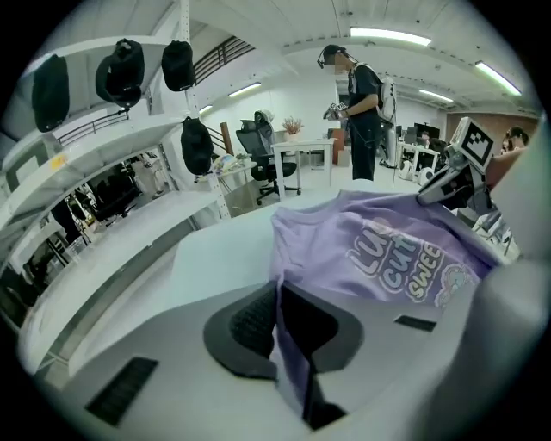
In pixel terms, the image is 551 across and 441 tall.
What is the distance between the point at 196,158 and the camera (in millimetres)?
476

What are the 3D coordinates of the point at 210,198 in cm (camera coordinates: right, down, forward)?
(-35.9, -11.6, 66.0)

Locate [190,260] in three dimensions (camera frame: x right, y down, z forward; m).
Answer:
(-0.157, 0.075, 0.207)

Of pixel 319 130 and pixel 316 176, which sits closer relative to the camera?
pixel 316 176

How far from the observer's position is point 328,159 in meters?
1.089

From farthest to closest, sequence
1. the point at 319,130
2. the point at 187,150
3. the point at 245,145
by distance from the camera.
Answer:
the point at 319,130 > the point at 245,145 > the point at 187,150

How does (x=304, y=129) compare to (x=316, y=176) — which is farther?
(x=304, y=129)

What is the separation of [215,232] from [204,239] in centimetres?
3.0

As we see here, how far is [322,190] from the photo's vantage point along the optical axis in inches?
14.77

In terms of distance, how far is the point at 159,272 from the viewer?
749mm

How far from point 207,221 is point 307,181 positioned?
1.927m

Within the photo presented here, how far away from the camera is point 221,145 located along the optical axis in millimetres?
3583

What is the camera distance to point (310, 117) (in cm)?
307.2

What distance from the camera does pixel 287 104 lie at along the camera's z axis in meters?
3.040

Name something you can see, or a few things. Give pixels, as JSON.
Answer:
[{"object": "purple fabric", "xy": [289, 362]}]

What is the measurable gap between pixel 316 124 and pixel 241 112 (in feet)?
8.236

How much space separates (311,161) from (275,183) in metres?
2.079

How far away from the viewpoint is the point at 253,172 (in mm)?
1623
